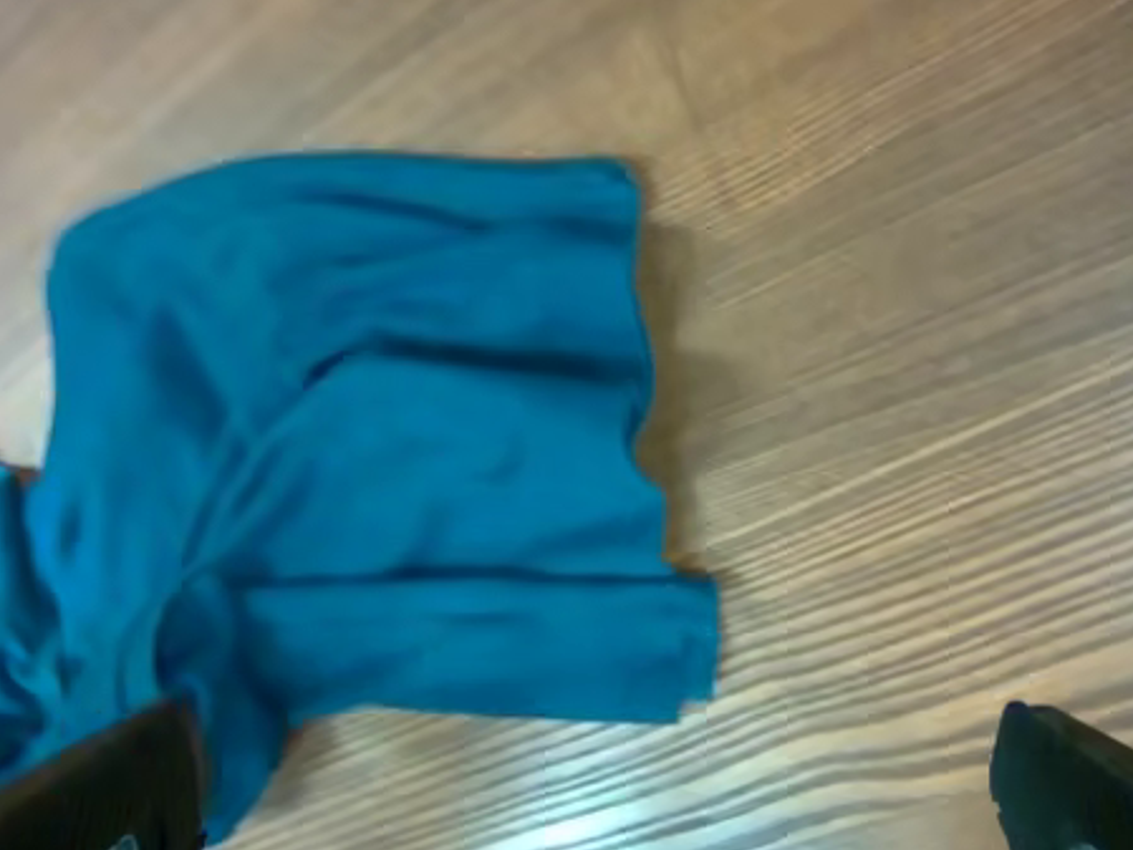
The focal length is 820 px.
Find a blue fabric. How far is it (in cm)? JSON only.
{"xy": [336, 520], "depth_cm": 41.3}
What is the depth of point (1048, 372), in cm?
32.9
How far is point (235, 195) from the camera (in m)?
0.411
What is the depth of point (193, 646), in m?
0.410
